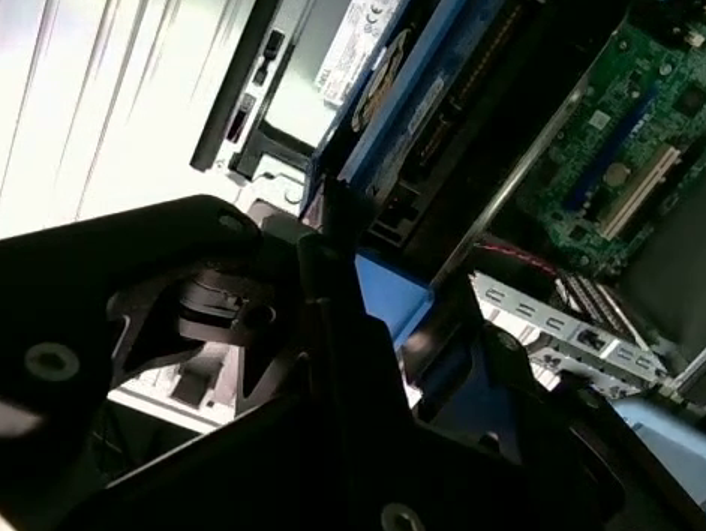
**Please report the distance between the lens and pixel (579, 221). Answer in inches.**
19.5 in.

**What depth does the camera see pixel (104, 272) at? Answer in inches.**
3.2 in.

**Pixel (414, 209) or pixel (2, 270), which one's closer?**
Pixel (2, 270).

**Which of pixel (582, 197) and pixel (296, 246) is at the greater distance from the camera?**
Pixel (582, 197).

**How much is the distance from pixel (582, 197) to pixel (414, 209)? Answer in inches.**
15.3 in.

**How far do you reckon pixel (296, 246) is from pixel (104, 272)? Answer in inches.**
1.6 in.

